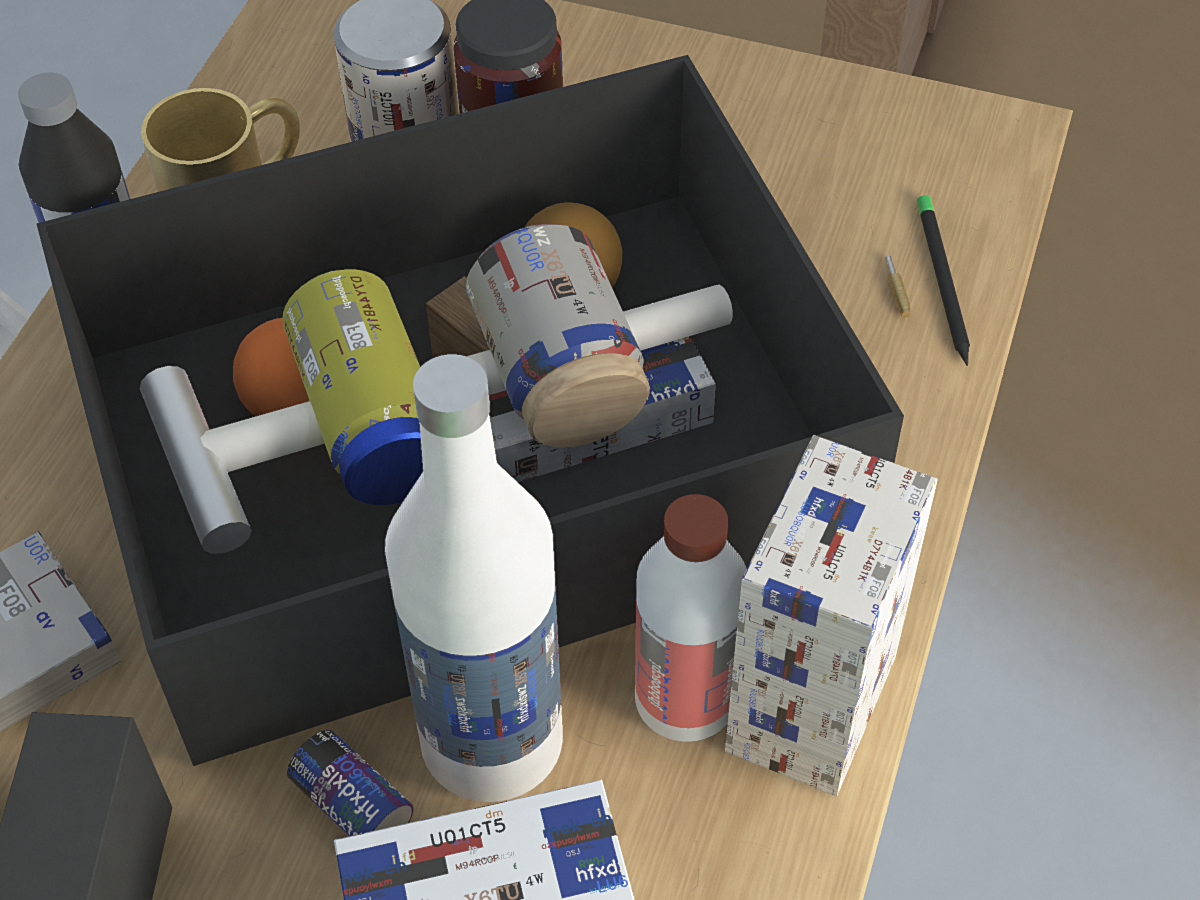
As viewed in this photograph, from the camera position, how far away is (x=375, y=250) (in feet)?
3.79

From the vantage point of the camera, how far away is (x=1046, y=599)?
2.12 meters

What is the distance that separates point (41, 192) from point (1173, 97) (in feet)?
6.44

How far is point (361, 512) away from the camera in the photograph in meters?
1.07

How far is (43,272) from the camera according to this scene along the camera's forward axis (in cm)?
243.8

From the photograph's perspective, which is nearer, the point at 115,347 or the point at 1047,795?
the point at 115,347

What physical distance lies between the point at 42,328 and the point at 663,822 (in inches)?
20.16

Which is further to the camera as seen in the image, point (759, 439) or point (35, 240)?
point (35, 240)

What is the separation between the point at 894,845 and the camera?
1.94 meters

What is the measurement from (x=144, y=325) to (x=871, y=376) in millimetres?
455

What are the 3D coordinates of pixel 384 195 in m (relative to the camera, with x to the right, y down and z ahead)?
(-0.131, -0.155, 1.120)

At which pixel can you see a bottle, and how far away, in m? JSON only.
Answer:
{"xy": [475, 599], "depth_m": 0.806}

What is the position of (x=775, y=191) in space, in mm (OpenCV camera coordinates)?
(117, -172, 1223)

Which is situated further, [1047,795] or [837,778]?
[1047,795]

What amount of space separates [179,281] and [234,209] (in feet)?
0.21

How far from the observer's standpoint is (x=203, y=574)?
1.04 m

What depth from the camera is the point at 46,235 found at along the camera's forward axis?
104.0 cm

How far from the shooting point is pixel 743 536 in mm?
993

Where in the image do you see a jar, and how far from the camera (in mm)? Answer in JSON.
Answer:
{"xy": [558, 335], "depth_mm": 990}
